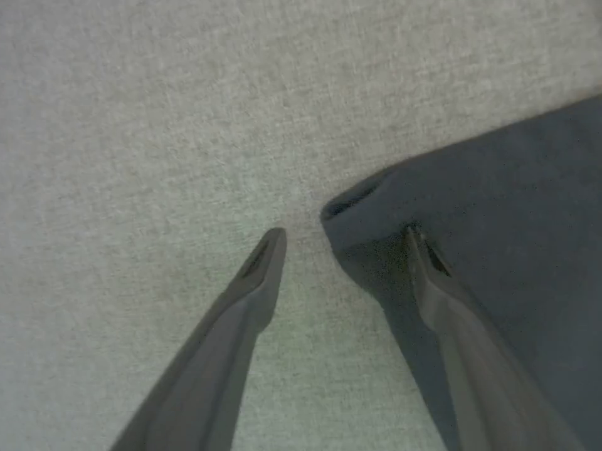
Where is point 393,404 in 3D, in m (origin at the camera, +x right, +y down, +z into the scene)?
(0.035, 0.068, 0.114)

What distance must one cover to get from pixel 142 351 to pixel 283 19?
14.7 cm

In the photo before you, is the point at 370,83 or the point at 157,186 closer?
the point at 370,83

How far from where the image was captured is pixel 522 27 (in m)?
0.077

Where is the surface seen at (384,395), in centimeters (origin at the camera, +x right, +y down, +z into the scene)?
(3.1, 6.4, 11.5)

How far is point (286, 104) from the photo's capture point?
102 millimetres

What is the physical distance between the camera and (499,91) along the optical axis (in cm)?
8.4

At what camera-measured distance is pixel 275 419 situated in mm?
130

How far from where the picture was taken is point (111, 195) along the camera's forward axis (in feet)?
0.438

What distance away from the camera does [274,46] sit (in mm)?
100

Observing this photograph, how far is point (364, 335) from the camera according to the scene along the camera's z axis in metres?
0.112

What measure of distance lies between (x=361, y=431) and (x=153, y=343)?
0.095 m

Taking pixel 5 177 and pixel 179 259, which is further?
pixel 5 177

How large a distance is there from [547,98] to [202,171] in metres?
0.115

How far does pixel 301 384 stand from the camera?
0.122m

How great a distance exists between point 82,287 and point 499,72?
187 mm

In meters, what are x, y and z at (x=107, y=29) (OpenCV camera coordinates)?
(-0.075, -0.076, 0.121)

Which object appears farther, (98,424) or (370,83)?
(98,424)

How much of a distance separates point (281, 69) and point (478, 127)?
66 millimetres

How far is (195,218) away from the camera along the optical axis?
122 mm

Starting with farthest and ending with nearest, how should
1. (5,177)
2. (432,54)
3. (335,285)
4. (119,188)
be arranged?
1. (5,177)
2. (119,188)
3. (335,285)
4. (432,54)

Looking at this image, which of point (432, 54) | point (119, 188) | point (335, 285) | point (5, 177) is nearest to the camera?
point (432, 54)

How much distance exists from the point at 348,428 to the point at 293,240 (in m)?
0.078
